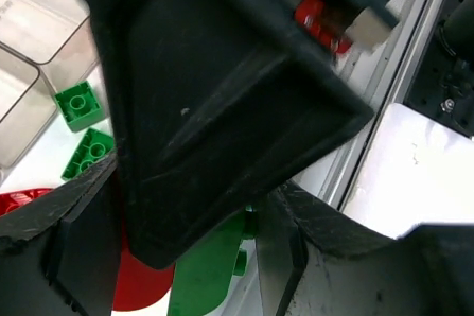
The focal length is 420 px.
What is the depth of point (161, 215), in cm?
11.0
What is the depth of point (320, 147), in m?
0.091
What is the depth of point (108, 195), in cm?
11.5
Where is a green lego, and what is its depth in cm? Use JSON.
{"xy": [77, 104], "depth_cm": 36.1}
